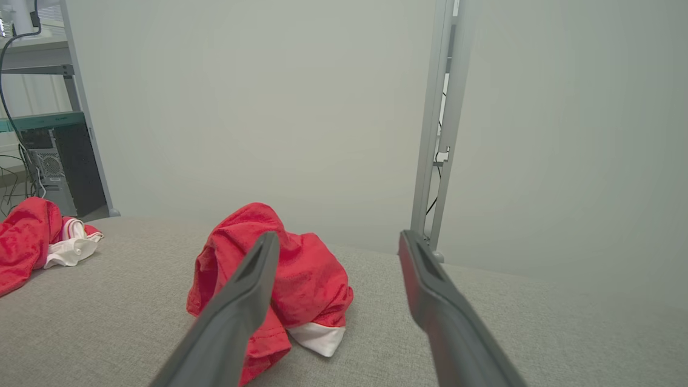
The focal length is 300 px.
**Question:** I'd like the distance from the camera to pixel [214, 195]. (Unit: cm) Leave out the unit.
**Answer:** 83.8

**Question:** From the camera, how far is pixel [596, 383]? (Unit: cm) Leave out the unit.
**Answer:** 24.5

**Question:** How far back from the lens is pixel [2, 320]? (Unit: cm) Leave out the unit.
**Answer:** 28.1

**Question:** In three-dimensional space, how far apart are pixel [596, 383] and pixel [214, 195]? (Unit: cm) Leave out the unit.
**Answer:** 84.9

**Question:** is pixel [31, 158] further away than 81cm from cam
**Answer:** yes

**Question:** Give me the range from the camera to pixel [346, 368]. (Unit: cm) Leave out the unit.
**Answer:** 24.6

